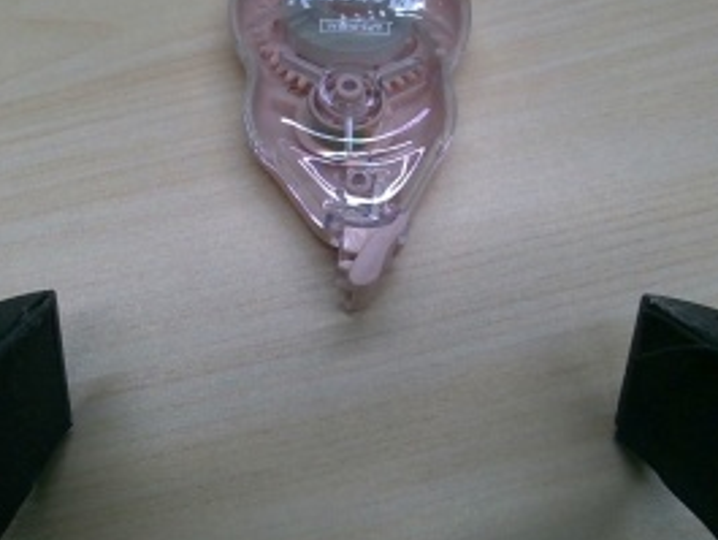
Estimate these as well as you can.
Which is further off, point [212, 44] or point [364, 172]?
A. point [364, 172]
B. point [212, 44]
B

How far does point [329, 242] lie from the point of view of this shot?
A. 113.4 centimetres
B. 10.7 centimetres
C. 51.7 centimetres
D. 23.5 centimetres
B

how far between point [329, 242] and point [212, 44]
A. 9.7 centimetres
B. 6.3 centimetres
B

